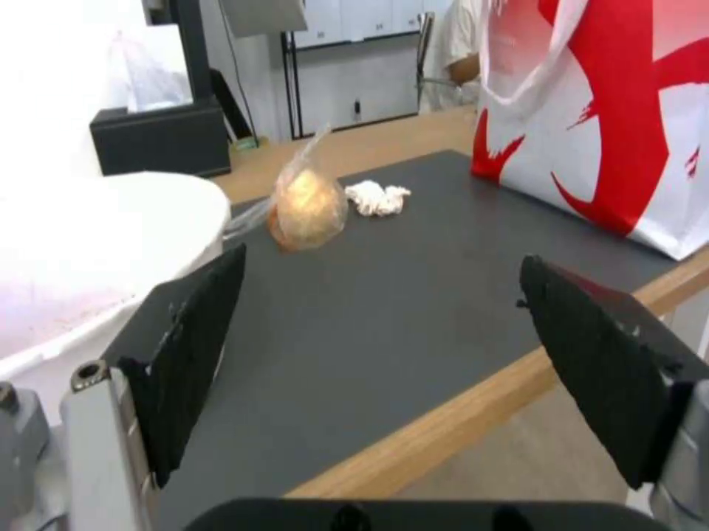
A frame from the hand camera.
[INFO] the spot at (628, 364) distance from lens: 3 inches
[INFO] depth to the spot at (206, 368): 4 inches
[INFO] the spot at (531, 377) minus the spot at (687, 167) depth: -3 inches
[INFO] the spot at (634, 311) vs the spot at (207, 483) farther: the spot at (207, 483)
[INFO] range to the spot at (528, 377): 10 inches
